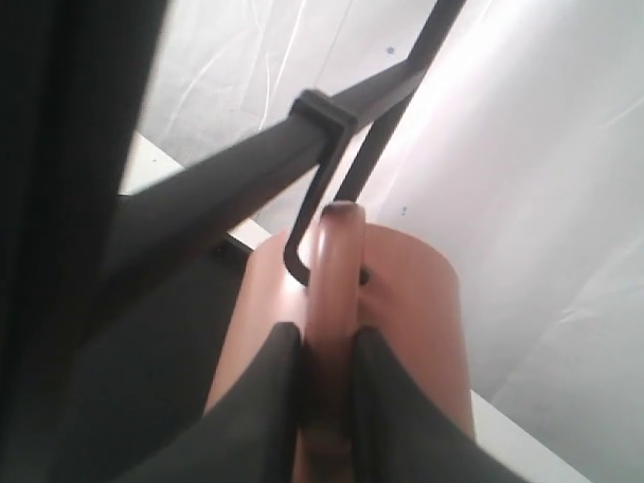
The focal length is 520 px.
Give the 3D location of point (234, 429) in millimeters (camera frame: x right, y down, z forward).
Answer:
(-12, 26, 75)

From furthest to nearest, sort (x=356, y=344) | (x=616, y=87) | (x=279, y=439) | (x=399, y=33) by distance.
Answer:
(x=399, y=33) > (x=616, y=87) > (x=356, y=344) > (x=279, y=439)

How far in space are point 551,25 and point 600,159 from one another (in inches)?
5.61

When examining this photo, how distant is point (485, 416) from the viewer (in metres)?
0.56

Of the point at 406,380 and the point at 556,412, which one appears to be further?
the point at 556,412

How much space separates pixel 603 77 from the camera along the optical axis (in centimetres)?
50.5

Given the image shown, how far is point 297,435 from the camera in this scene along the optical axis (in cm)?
10.8

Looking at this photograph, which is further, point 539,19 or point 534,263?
point 534,263

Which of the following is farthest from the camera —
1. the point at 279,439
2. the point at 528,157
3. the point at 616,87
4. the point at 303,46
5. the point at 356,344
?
the point at 303,46

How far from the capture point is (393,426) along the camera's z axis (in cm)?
7.8

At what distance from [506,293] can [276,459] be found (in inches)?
23.69

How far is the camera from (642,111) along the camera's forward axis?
19.58 inches

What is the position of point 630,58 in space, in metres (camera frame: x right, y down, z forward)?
(0.291, -0.172, 0.488)

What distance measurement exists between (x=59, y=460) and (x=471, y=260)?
526 millimetres

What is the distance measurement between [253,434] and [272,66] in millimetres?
730

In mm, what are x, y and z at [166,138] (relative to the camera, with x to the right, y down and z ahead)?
(-263, -175, 885)

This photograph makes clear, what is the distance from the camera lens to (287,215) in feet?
2.52

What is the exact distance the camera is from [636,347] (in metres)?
0.57

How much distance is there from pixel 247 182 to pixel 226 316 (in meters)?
0.19

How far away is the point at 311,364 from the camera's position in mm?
112

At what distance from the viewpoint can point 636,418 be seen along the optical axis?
1.960 ft

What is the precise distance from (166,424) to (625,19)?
1.697ft

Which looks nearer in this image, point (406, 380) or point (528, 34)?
point (406, 380)
